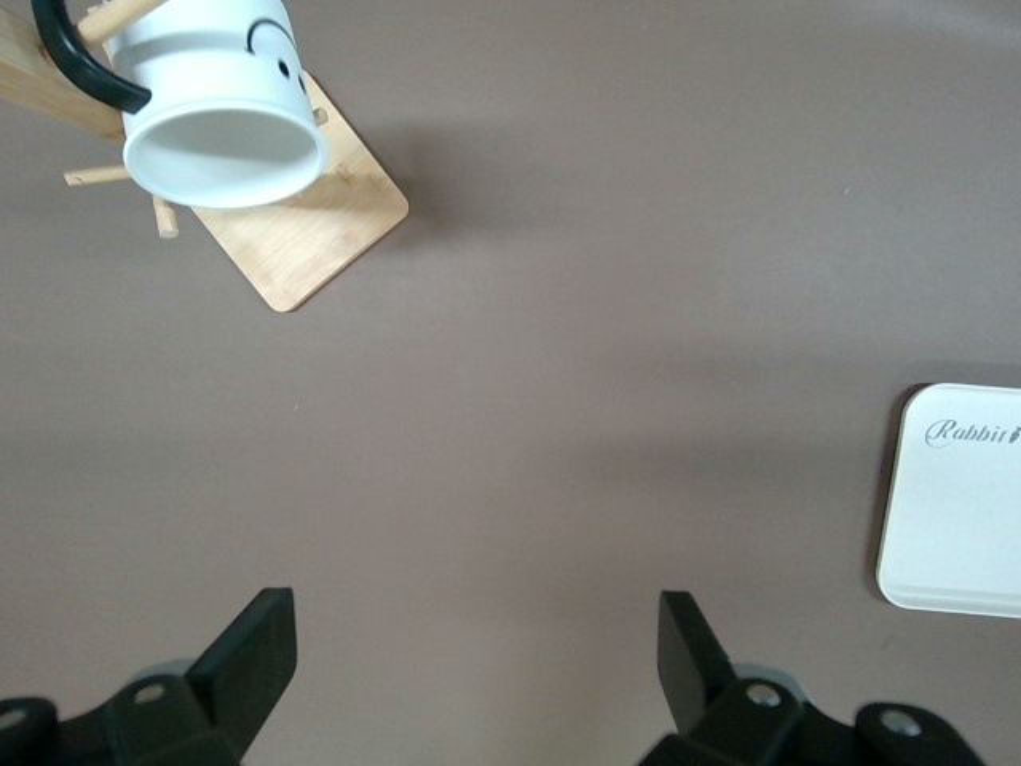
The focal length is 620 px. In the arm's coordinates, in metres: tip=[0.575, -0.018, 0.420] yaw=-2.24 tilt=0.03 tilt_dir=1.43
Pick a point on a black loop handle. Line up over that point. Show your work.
Black loop handle: pixel (58, 32)
Spot straight below the gripper: (518, 408)
Gap right in the picture ~ -0.169 m
Gap up in the picture ~ 0.196 m
Picture right, in the arm's axes = (cos(yaw), sin(yaw)) = (cos(-2.24), sin(-2.24)) = (-0.620, -0.784)
Picture up, in the arm's axes = (-sin(yaw), cos(yaw)) = (0.784, -0.620)
Move = gap right * picture right + gap up * picture up = -0.169 * (-0.620, -0.784) + 0.196 * (0.784, -0.620) = (0.258, 0.011) m
New position = tip + move = (0.575, -0.018) + (0.258, 0.011) = (0.833, -0.007) m
Distance to move = sqrt(0.258**2 + 0.011**2) = 0.258 m
Lined up already (within 0.02 m)? 0.258 >= 0.02, so no
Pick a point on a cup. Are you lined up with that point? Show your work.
Cup: pixel (211, 94)
Spot straight below the gripper: (518, 408)
Gap right in the picture ~ -0.121 m
Gap up in the picture ~ 0.179 m
Picture right, in the arm's axes = (cos(yaw), sin(yaw)) = (cos(-2.24), sin(-2.24)) = (-0.620, -0.784)
Picture up, in the arm's axes = (-sin(yaw), cos(yaw)) = (0.784, -0.620)
Move = gap right * picture right + gap up * picture up = -0.121 * (-0.620, -0.784) + 0.179 * (0.784, -0.620) = (0.215, -0.016) m
New position = tip + move = (0.575, -0.018) + (0.215, -0.016) = (0.790, -0.034) m
Distance to move = sqrt(0.215**2 + (-0.016)**2) = 0.216 m
Lined up (within 0.02 m)? 0.216 >= 0.02, so no
